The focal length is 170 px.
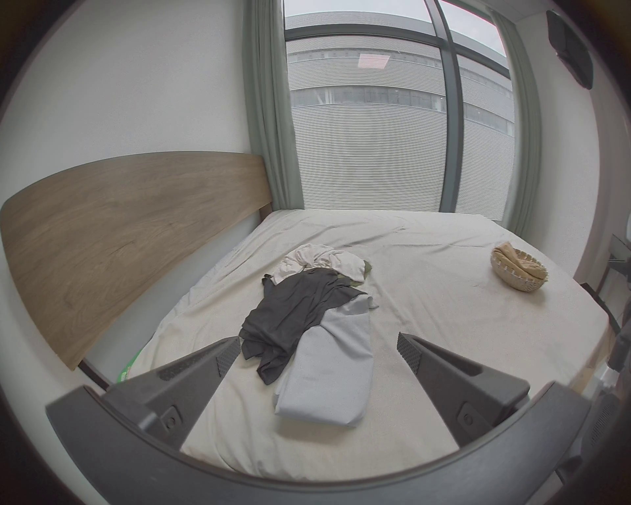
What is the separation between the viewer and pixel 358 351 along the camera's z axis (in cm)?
32.0

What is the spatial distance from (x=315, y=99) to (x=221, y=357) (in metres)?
1.651

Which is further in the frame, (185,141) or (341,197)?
(341,197)

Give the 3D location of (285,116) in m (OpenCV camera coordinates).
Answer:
(-0.213, -0.991, 1.030)

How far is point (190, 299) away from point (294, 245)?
1.585 feet

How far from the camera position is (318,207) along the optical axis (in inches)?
58.63

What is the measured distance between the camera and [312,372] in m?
0.265

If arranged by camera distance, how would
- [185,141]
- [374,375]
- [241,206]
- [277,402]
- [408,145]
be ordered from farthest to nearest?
[408,145]
[241,206]
[185,141]
[374,375]
[277,402]

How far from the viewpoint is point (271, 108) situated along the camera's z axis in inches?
39.40

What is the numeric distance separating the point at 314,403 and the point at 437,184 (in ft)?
5.846

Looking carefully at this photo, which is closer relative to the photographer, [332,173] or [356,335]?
[356,335]

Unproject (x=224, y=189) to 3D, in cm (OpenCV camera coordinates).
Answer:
(-46.3, -32.3, 78.0)

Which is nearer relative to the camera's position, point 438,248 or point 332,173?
point 438,248

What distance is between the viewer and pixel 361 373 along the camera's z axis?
27.3 cm

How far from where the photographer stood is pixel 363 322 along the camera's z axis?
38.5 centimetres

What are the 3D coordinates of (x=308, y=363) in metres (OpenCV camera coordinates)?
(-0.013, 0.206, 0.281)

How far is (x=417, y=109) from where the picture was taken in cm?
101.5

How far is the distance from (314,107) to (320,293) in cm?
146.0

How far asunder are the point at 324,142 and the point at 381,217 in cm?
77.1

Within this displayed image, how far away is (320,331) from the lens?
352mm

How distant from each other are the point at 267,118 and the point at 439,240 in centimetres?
139.2

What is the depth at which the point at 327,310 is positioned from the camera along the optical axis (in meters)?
0.400

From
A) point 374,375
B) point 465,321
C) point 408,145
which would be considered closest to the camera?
point 374,375
